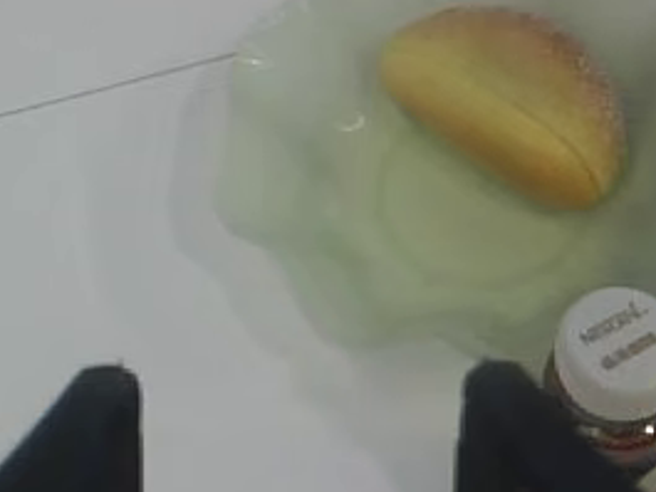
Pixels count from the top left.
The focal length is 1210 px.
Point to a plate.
(298, 127)

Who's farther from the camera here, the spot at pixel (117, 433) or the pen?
Not in frame

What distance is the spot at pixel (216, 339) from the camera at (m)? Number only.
0.516

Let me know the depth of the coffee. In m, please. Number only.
0.316

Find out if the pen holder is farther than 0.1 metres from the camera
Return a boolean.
No pen holder visible

